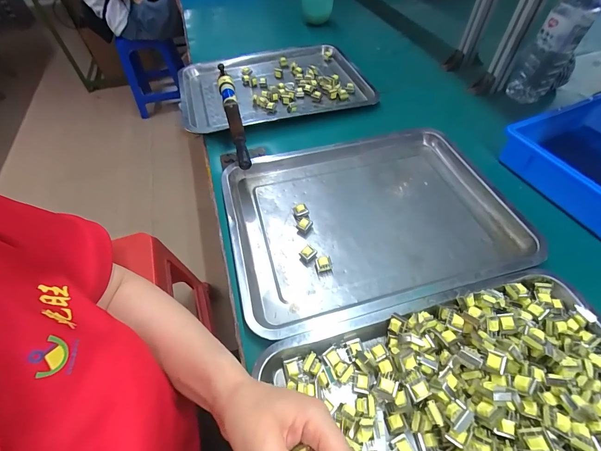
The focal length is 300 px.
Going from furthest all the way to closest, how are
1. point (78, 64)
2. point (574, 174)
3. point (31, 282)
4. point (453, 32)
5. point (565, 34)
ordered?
point (78, 64)
point (453, 32)
point (565, 34)
point (574, 174)
point (31, 282)

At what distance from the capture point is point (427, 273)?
38.1 centimetres

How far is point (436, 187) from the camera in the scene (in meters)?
0.48

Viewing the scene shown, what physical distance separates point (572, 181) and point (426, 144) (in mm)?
212

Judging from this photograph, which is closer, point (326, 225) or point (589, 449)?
point (589, 449)

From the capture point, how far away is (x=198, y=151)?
1776 mm

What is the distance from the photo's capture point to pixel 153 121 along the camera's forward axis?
1821 millimetres

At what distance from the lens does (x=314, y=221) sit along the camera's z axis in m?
0.44

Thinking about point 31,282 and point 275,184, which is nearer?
point 31,282

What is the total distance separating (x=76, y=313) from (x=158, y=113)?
6.308 feet

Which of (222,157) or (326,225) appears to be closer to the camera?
(326,225)

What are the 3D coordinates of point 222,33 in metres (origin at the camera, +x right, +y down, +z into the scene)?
(-0.281, -0.688, 1.074)

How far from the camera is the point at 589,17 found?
49.5cm

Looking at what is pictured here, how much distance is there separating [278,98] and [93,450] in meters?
0.61

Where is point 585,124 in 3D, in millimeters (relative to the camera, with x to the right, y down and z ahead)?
(513, -181, 541)

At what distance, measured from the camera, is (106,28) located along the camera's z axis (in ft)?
4.78

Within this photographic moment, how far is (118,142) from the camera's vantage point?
194.4 centimetres

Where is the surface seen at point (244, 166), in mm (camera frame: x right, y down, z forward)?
(-80, -84, 429)

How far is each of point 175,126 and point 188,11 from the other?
0.80m

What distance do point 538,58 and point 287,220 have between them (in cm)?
55.1

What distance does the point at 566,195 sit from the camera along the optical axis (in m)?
0.43

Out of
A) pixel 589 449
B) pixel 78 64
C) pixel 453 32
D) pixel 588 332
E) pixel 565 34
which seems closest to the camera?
pixel 589 449

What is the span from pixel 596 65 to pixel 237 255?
36.42 inches
